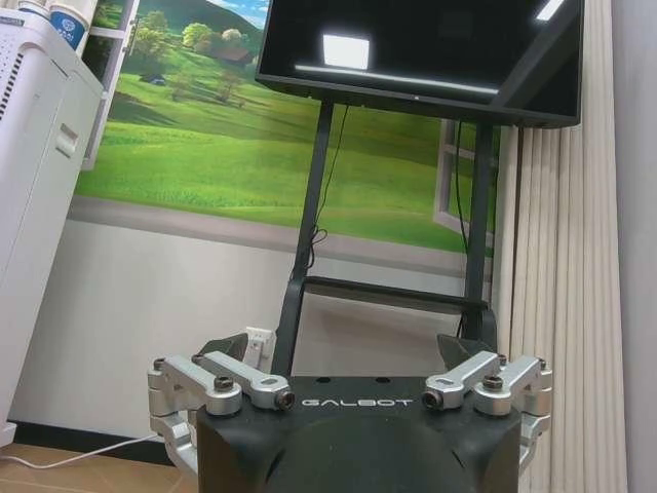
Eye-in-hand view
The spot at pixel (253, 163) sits 1.34m from the camera.
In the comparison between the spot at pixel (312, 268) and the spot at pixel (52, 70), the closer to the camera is the spot at pixel (52, 70).
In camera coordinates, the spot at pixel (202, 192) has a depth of 1.31m.
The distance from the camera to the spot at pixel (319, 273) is 1.28m.
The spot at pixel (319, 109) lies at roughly 1.38m from the camera.
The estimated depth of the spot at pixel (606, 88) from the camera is 1.28m.
